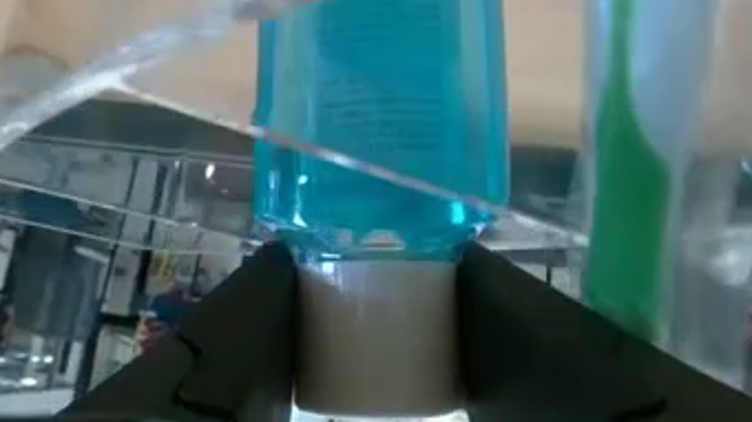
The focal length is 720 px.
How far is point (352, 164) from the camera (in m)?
0.092
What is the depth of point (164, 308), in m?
3.045
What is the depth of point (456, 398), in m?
0.092
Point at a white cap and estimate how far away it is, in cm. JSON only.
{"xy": [379, 374], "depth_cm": 8.8}
